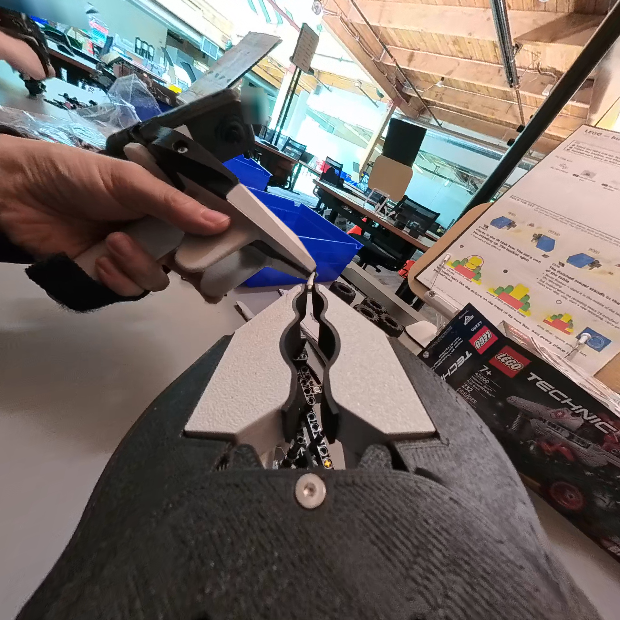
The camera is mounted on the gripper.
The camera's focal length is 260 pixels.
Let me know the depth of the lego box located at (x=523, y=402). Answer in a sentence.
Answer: Relative to the camera, the lego box located at (x=523, y=402) sits at a depth of 0.313 meters.
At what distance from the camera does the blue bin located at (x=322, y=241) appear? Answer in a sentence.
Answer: The blue bin located at (x=322, y=241) appears at a camera distance of 0.454 meters.
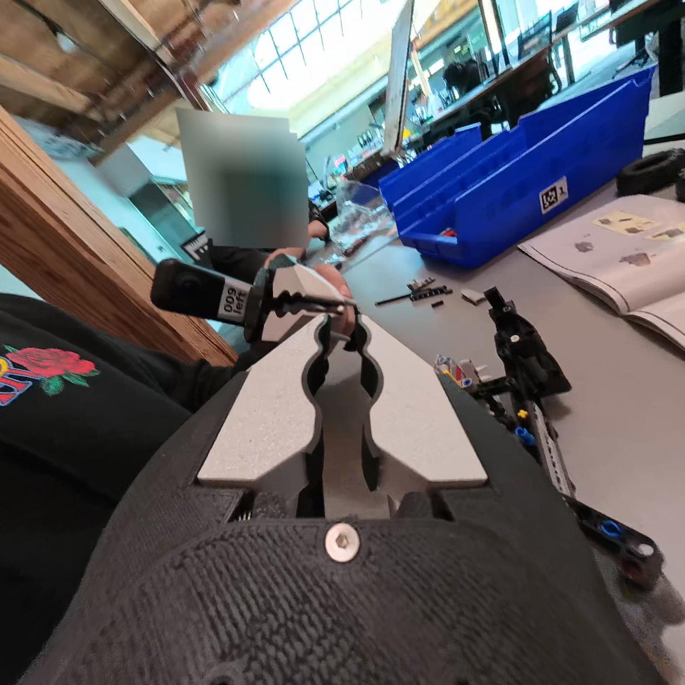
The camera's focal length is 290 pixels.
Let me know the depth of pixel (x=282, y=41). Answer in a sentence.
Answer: Relative to the camera, pixel (x=282, y=41) sits at a depth of 4.647 meters.
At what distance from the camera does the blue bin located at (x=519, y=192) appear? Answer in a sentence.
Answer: The blue bin located at (x=519, y=192) appears at a camera distance of 0.366 meters.
